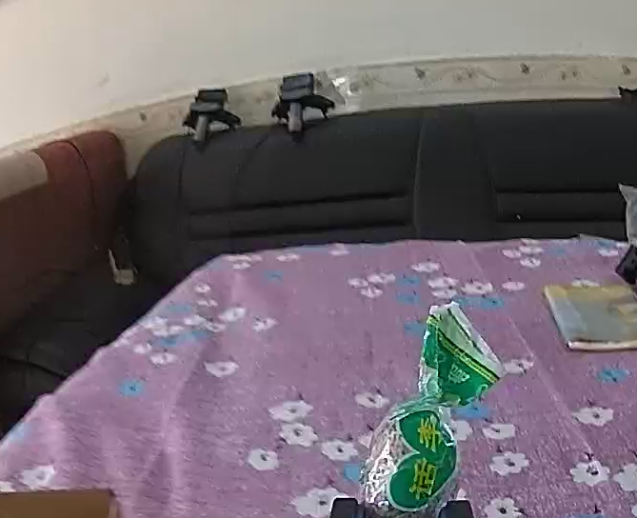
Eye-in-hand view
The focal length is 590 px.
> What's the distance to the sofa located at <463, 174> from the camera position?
About 1.40 m
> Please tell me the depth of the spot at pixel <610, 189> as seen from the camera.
About 1.31 m
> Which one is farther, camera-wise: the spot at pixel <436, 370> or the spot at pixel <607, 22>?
The spot at pixel <607, 22>
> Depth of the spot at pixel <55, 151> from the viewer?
About 1.55 m
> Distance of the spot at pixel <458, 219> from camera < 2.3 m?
Yep
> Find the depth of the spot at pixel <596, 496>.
About 0.25 m
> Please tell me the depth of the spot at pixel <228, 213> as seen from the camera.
About 1.54 m
